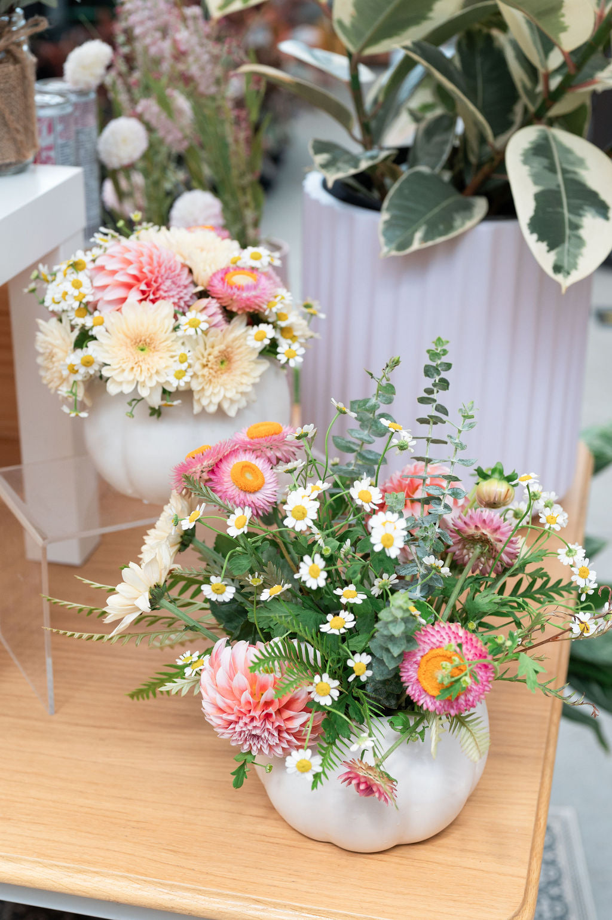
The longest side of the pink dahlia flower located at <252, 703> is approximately 3 inches.
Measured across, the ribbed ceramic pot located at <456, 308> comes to 10 inches.
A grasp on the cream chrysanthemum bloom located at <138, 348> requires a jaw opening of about 3 inches.
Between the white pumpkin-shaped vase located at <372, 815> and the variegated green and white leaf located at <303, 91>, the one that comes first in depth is the white pumpkin-shaped vase.
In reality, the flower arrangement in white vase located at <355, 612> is 14 inches wide.
